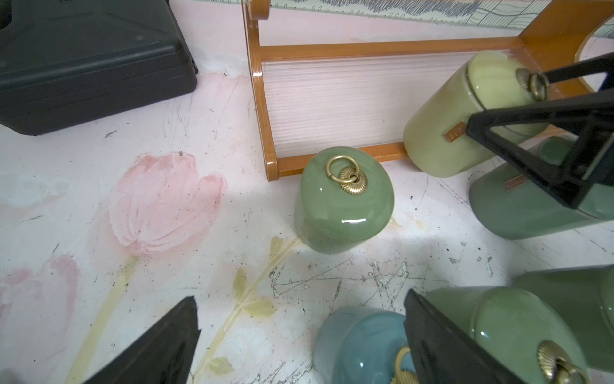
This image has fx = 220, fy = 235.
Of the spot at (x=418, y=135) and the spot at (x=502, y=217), the spot at (x=418, y=135) is higher.
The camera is 224 millimeters above the table.
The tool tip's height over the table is 117 millimeters.
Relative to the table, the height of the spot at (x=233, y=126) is 0 millimeters.
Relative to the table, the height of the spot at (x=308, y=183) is 79 millimeters.
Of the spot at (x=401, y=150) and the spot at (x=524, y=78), the spot at (x=524, y=78) is higher.
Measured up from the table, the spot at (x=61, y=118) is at 17 millimeters.
